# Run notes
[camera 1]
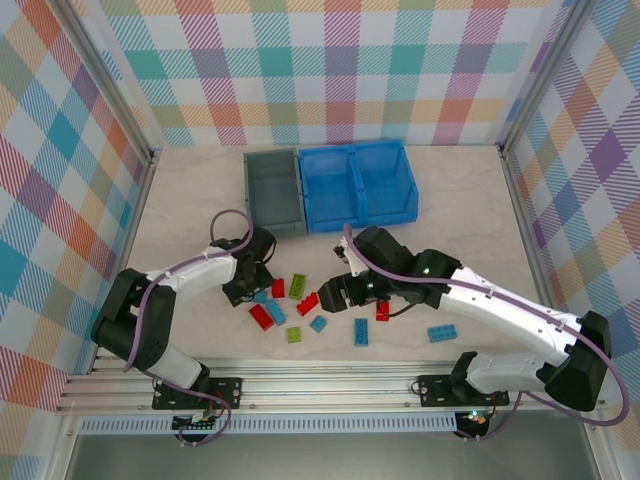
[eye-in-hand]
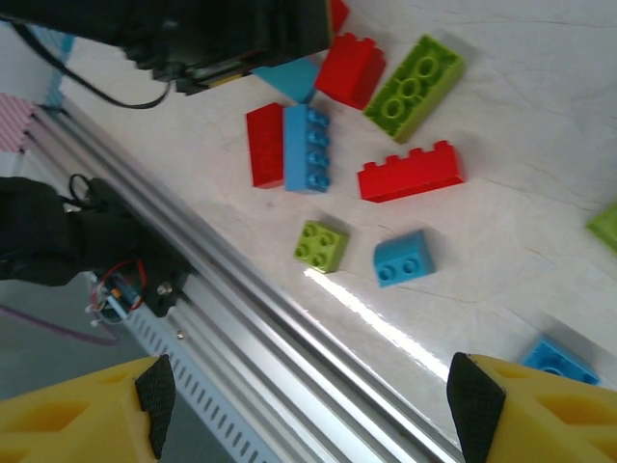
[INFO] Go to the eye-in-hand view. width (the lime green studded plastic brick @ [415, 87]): 3.7 cm
